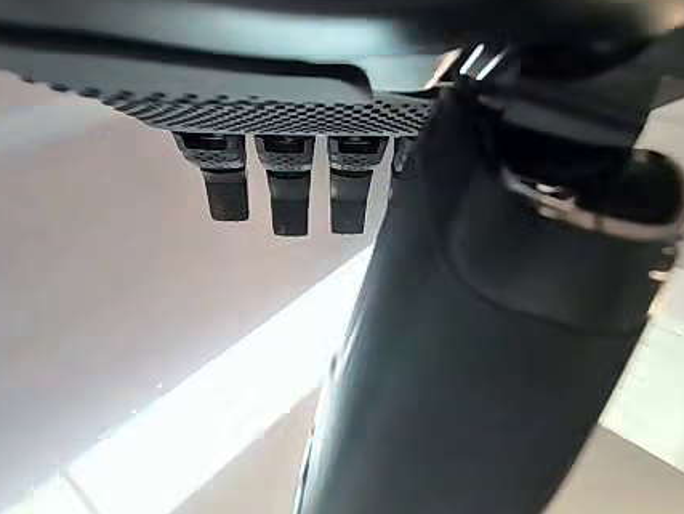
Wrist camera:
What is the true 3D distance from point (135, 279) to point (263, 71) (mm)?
767
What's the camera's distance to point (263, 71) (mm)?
61
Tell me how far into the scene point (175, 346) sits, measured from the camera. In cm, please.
89.3
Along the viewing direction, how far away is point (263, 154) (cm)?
14.7
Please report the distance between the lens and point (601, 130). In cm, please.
6.1
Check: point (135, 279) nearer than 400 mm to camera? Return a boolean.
False
